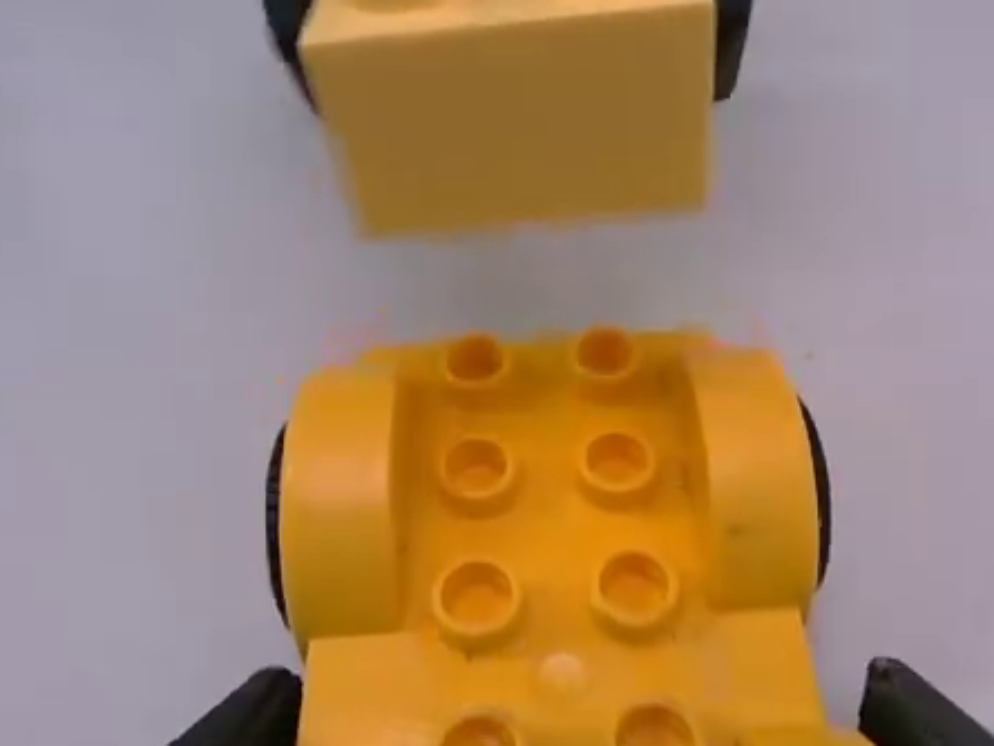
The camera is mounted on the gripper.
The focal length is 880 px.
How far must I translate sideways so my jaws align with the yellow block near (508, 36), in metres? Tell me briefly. Best guess: 0.006m to the left.
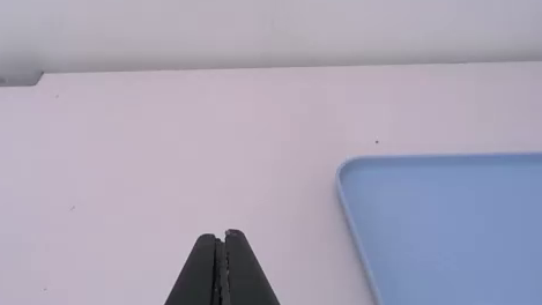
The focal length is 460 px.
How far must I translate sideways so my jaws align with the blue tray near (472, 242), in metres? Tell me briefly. Best guess: 0.189m to the right.
